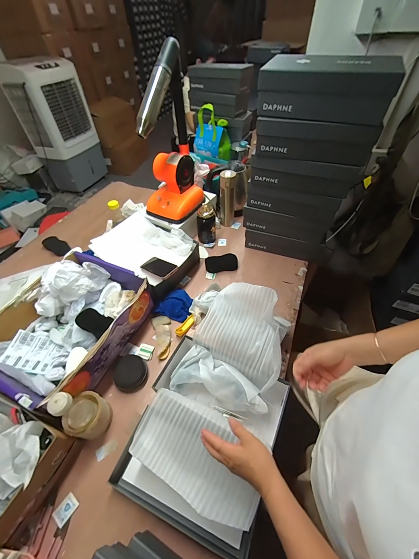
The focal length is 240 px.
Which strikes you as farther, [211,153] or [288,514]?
[211,153]

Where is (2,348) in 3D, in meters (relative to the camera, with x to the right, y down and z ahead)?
(-0.577, 0.192, 0.658)

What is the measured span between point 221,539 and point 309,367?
0.372 meters

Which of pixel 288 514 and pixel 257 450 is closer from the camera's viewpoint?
pixel 288 514

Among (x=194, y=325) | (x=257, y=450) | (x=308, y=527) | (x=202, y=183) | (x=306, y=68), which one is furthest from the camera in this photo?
(x=202, y=183)

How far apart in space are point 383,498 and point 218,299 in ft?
1.683

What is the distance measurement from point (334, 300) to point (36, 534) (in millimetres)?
1421

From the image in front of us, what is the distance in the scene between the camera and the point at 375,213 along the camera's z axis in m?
0.972

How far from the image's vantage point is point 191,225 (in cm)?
98.7

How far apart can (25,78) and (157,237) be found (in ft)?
6.707

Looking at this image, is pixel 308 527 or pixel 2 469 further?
pixel 2 469

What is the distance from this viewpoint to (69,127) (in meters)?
2.202

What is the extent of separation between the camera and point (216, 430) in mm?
497

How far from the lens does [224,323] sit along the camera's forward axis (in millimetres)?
639

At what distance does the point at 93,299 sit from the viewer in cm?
77.1

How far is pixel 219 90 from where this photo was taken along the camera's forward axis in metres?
1.215

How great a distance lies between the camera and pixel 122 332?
674 millimetres

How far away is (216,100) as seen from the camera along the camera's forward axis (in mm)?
1247

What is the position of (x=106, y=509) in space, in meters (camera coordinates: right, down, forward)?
(-0.216, 0.484, 0.497)

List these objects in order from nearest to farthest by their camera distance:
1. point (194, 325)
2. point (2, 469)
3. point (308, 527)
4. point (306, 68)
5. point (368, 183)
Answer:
point (308, 527), point (2, 469), point (306, 68), point (194, 325), point (368, 183)

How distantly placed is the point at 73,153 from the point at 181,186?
2.031 meters

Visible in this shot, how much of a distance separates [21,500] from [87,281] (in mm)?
495

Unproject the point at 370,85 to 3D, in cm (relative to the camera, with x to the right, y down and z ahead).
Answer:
(34.3, -41.4, 50.2)
